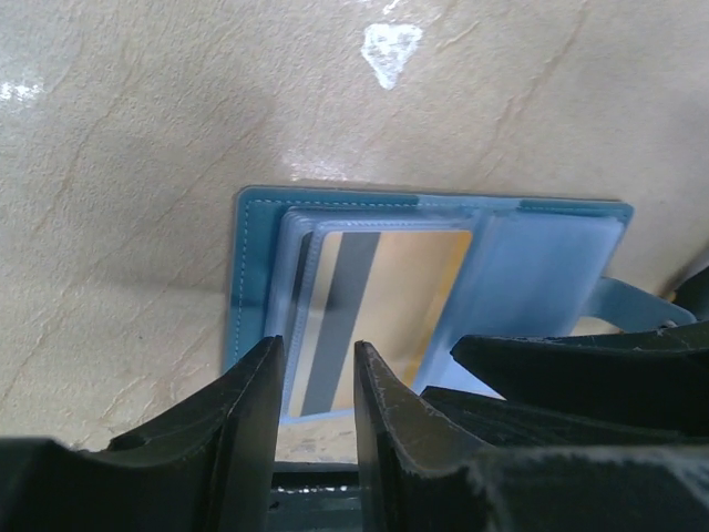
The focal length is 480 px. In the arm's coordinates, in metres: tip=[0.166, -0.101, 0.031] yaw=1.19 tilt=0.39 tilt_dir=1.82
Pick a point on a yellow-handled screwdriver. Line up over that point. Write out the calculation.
Yellow-handled screwdriver: at (706, 293)
Going straight down, the gripper lands at: (304, 317)
Offset right in the image ≈ 0.201 m
Offset up in the image ≈ -0.034 m, after correcting for the viewing angle (in raw pixels, the point is above the landing spot)
Image right, in the arm's axes = (cos(yaw), sin(yaw)) = (cos(1.19), sin(1.19)) = (0.372, 0.928)
Image up, in the arm's axes = (-sin(yaw), cos(yaw)) = (-0.928, 0.372)
Move = offset right × image right + offset up × image up = 0.201 × (0.372, 0.928) + (-0.034) × (-0.928, 0.372) = (0.106, 0.174) m
Target = tip + move = (0.166, -0.101) + (0.106, 0.174) = (0.272, 0.073) m
Distance to move = √(0.106² + 0.174²) = 0.204 m
Lined up before moving (within 0.02 m)? 0.204 ≥ 0.02, so no
